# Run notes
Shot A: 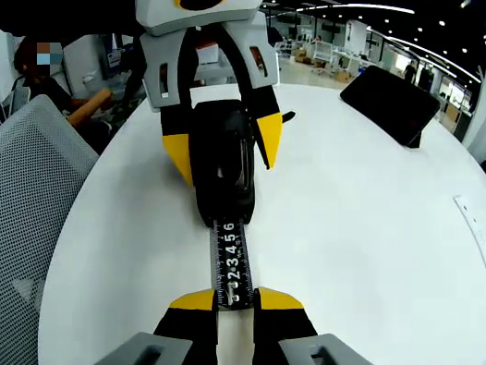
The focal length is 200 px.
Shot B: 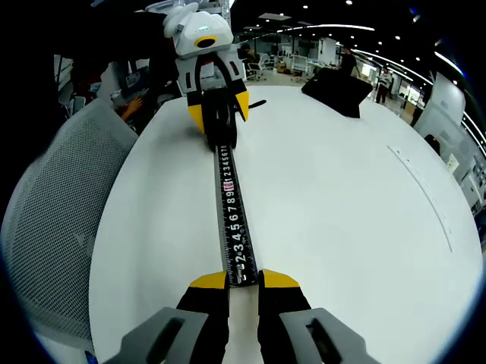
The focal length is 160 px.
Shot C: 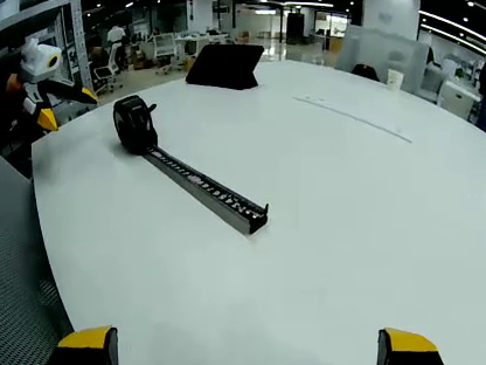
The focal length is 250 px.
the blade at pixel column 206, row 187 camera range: 27.7 cm
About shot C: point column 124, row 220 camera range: 24.6 cm
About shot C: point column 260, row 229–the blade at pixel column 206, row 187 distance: 8.3 cm
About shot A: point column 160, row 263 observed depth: 14.1 cm
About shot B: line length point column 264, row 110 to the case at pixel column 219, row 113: 15.8 cm
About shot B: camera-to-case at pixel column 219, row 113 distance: 21.1 cm
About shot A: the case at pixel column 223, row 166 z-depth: 13.9 cm
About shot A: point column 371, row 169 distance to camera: 22.0 cm
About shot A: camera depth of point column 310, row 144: 26.2 cm
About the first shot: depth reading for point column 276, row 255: 14.6 cm
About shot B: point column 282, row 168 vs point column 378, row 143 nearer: point column 282, row 168
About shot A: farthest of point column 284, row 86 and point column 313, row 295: point column 284, row 86
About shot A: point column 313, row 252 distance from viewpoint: 14.6 cm
